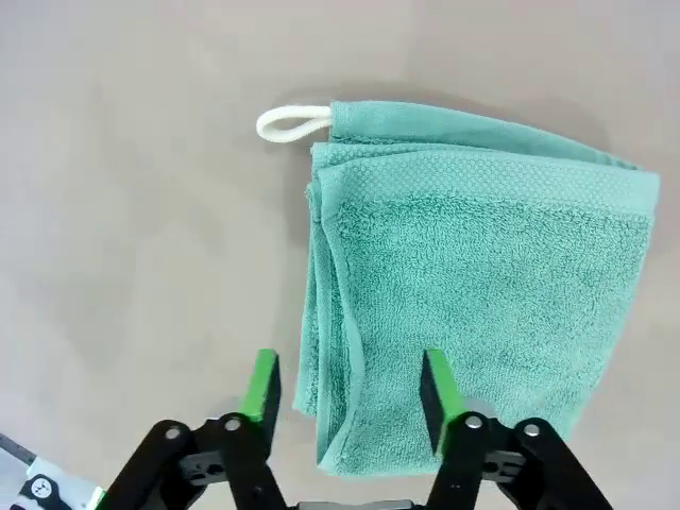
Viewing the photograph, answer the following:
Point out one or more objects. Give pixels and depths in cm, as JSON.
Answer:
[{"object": "towel", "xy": [479, 277], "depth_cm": 16.4}]

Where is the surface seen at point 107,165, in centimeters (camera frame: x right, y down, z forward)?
(-12.7, -5.2, 17.8)

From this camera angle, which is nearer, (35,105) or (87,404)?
(35,105)

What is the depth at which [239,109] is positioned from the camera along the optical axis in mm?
165

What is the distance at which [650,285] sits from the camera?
189 mm

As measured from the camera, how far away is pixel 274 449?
0.26m

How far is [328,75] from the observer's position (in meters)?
0.16

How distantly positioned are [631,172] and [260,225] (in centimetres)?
17.7

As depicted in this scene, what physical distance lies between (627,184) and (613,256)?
3.5 centimetres

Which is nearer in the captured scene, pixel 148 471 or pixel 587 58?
pixel 148 471

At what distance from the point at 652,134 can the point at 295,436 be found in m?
0.29

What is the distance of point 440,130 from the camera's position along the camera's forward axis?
147 millimetres

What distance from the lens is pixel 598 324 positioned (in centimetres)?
16.4

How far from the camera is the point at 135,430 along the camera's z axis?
265 millimetres

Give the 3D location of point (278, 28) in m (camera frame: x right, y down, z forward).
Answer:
(-0.028, -0.104, 0.149)

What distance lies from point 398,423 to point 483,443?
9.9 cm

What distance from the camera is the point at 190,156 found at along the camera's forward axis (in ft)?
0.57

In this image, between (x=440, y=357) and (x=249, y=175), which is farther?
(x=249, y=175)
